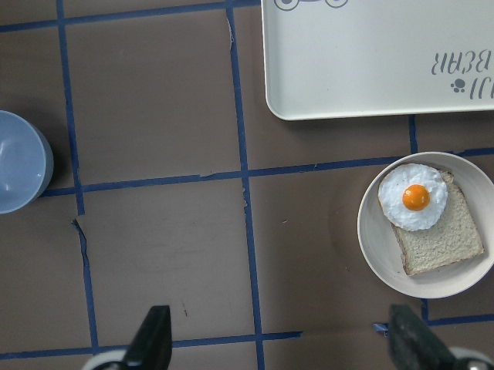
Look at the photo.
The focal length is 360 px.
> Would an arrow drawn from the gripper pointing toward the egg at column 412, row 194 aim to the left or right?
right
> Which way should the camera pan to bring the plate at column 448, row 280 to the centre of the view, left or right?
right
